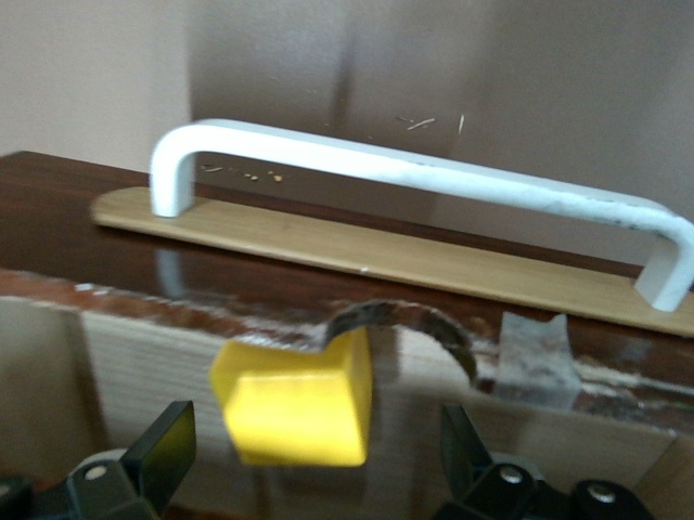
For alignment with the handle, what lateral step should the arm take?
11 centimetres right
In the image from the wrist camera, what shift lines the gripper up on the block at (295, 406)?
1 centimetre left, then 1 centimetre up
vertical gripper-frame offset to the handle?
6 centimetres up
The handle is how far from the camera?
13 centimetres
Say the depth of the block at (295, 406).
15 centimetres
